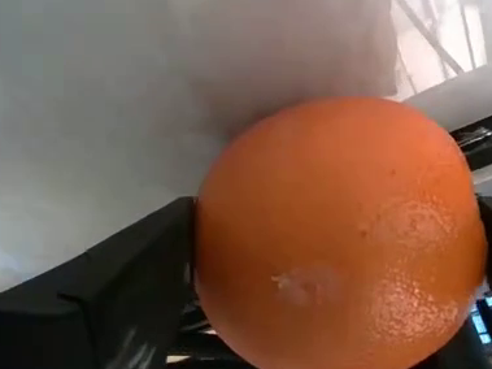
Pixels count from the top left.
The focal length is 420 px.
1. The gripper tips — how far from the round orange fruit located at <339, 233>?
2.7 centimeters
